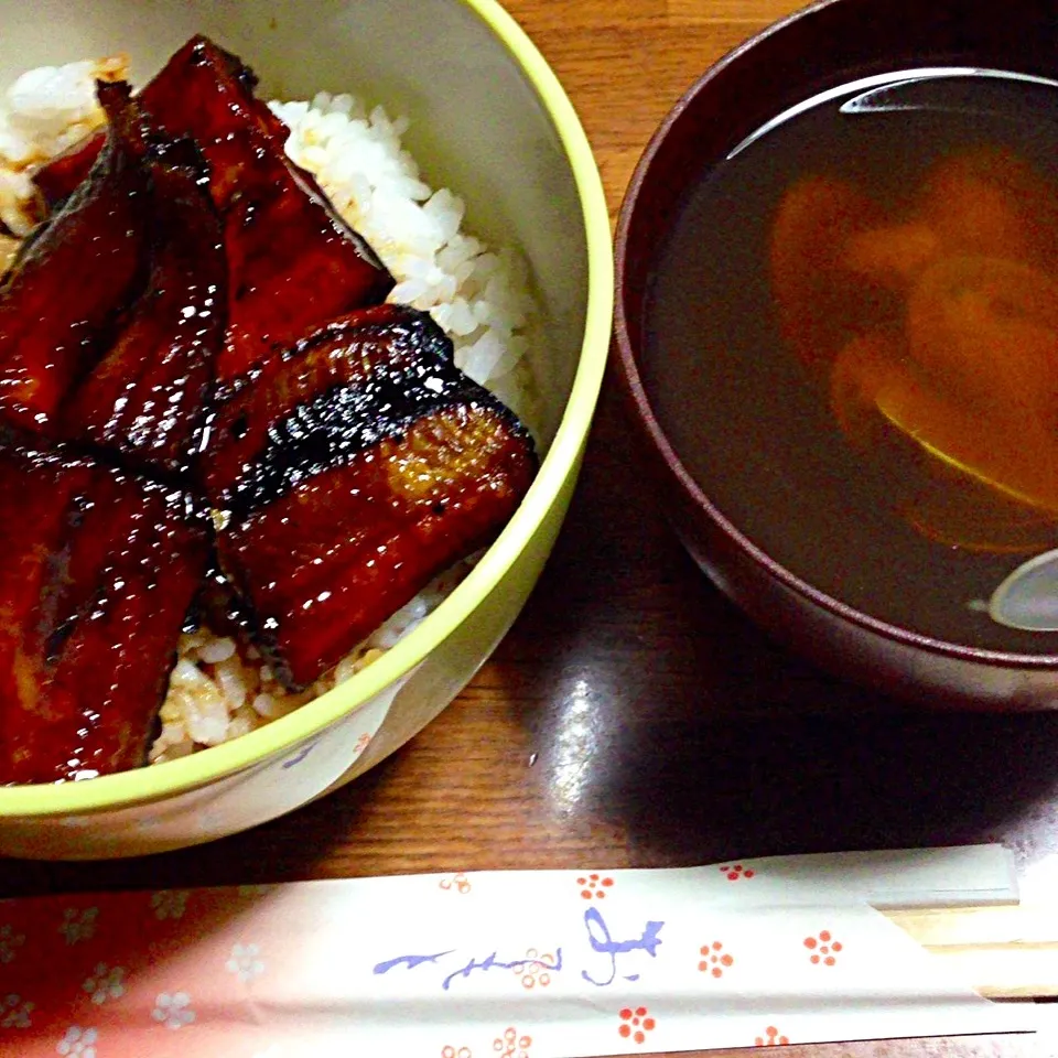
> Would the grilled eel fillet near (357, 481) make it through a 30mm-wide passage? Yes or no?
No
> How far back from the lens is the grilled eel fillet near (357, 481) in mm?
Around 334mm.
